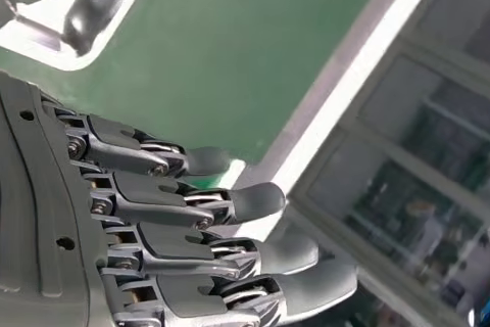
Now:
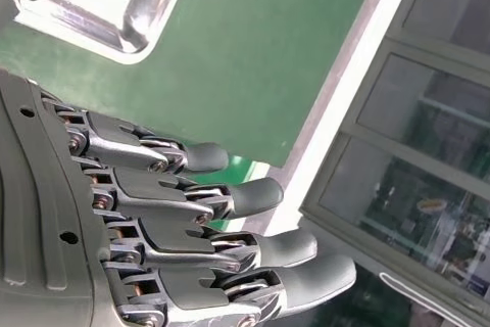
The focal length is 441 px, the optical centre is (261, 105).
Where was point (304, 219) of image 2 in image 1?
[290, 207]
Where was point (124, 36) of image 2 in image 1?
[66, 41]
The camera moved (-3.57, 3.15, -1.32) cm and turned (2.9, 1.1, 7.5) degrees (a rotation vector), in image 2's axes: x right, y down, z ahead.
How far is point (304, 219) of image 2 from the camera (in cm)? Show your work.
In image 1: (290, 207)
Lens distortion: small
Without the rotation = (290, 207) rotated by (-2.9, -1.1, -7.5) degrees = (297, 226)
Disparity in x = 297 − 304 = -7 px, too small to triangulate
Depth by eye ≈ 252.7 cm
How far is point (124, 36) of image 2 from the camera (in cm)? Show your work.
In image 1: (66, 41)
Lens distortion: small
Without the rotation = (66, 41) rotated by (-2.9, -1.1, -7.5) degrees = (51, 90)
Disparity in x = 51 − 124 = -73 px
Pixels from centre = 51 − 261 = -210 px
Depth = (focal length × move right − pixels from centre × move ahead) ÷ disparity = (441 × (-3.57) − (-210) × (-1.32)) ÷ (-73) = (-1574.37 − 277.2) ÷ (-73) = -1851.57 ÷ (-73) = 25.4 cm
